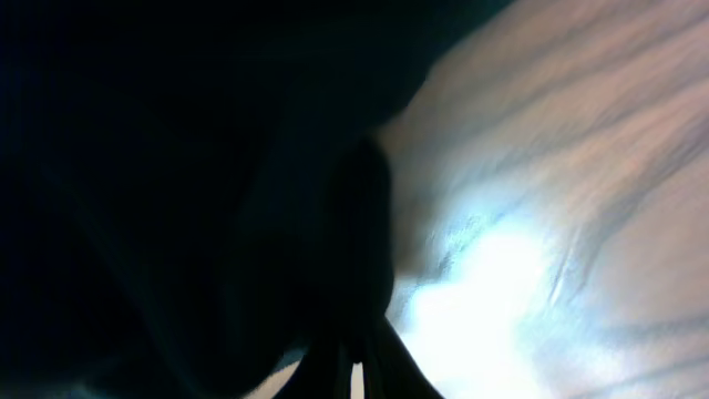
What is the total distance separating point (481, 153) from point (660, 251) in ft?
0.189

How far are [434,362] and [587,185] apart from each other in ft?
0.209

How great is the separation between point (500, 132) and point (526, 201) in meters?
0.019

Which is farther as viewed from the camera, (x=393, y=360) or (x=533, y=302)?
(x=533, y=302)

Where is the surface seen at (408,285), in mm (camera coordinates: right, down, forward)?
(13, 22, 94)

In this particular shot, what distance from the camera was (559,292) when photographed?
3.80 inches

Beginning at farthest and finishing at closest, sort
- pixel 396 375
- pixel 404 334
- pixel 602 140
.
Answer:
pixel 404 334
pixel 602 140
pixel 396 375

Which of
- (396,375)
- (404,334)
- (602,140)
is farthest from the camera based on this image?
(404,334)

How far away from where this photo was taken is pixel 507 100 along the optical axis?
0.076 meters

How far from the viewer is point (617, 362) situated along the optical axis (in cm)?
10.7

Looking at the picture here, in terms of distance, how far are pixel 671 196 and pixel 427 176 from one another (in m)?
0.061

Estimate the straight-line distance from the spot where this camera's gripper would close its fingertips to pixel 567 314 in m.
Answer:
0.060

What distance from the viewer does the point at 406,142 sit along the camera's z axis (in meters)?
0.082

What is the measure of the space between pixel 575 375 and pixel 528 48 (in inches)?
3.83

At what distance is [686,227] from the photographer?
9.0 cm

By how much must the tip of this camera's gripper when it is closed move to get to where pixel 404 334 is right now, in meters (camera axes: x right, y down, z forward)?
(0.014, 0.004, 0.005)

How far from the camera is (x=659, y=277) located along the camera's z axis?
0.096 meters

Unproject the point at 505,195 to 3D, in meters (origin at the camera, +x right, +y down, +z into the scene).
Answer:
(0.035, -0.001, 0.085)

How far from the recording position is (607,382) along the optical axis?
111 mm

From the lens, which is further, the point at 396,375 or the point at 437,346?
the point at 437,346

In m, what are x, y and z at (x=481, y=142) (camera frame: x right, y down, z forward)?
(0.028, -0.013, 0.080)

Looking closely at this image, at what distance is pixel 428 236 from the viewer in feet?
0.291

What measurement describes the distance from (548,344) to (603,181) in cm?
5.0

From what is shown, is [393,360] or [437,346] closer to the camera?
[393,360]

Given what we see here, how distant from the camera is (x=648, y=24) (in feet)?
0.235
